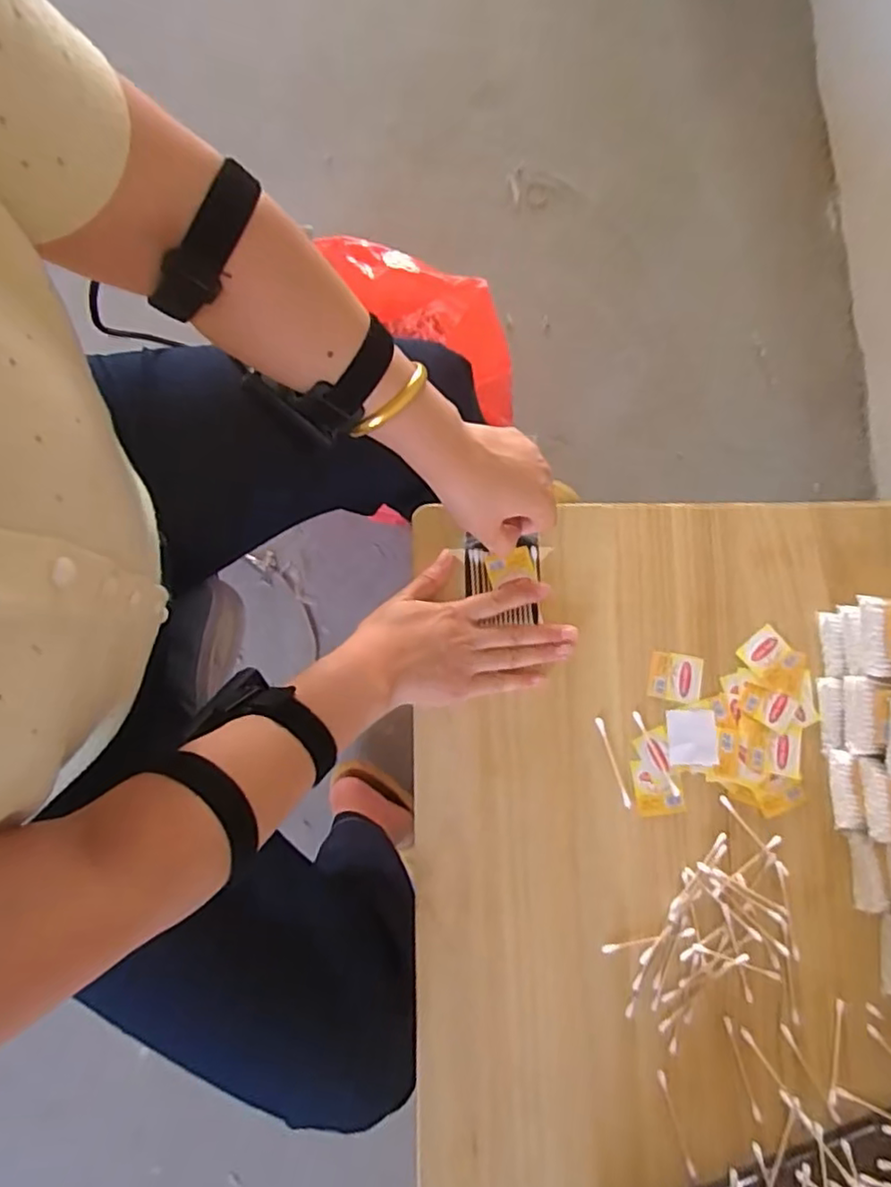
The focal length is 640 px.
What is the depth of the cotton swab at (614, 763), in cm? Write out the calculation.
Edges: (597, 716), (630, 810)
Actual span ≈ 7.9 cm
Span in the image = √((630 - 597)² + (810 - 716)²) = 100 px
Distance = focal length · actual span / span in the image = 640 · 7.9 / 100 = 50.6 cm
